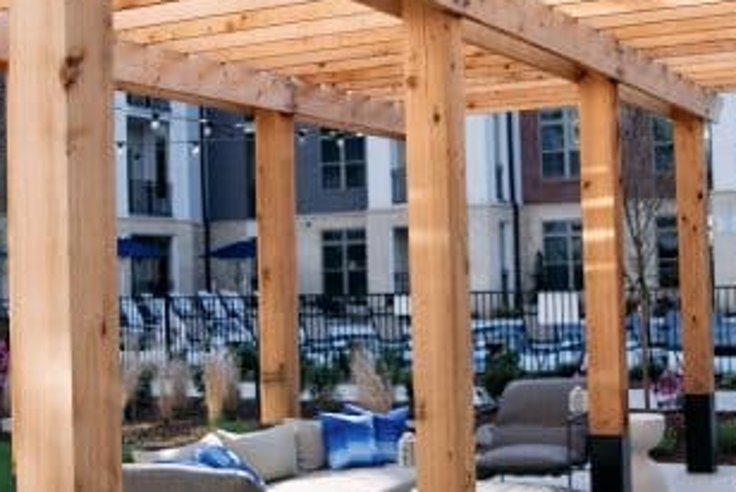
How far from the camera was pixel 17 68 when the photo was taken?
3.26 metres

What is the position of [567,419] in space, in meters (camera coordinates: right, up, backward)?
(1.35, -1.17, -8.49)

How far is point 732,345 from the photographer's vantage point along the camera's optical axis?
16599 mm

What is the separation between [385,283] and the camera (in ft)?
94.8

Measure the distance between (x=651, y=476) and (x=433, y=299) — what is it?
10.8 feet

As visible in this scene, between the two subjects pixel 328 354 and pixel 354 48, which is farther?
pixel 328 354

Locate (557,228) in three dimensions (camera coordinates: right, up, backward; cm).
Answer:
(430, 42, -2821)

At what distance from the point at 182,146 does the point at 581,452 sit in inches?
948

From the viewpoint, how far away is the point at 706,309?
9.26 meters

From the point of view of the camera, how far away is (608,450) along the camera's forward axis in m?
7.35

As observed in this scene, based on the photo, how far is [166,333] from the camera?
17523 millimetres

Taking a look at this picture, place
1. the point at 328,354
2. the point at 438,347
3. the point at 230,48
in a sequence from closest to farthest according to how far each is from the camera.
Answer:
the point at 438,347 < the point at 230,48 < the point at 328,354

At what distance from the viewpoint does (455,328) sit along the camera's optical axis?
5194mm

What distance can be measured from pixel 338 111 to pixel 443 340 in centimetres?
436

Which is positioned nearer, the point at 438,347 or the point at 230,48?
the point at 438,347

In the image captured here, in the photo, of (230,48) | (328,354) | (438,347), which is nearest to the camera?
(438,347)

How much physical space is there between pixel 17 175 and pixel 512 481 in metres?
4.22

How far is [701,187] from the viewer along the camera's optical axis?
371 inches

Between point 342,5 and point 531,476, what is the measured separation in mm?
3415

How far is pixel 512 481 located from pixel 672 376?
6.29 metres

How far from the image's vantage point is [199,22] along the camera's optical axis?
6820 mm

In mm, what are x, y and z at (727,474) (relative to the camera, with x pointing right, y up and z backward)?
(2625, -1662, -9178)
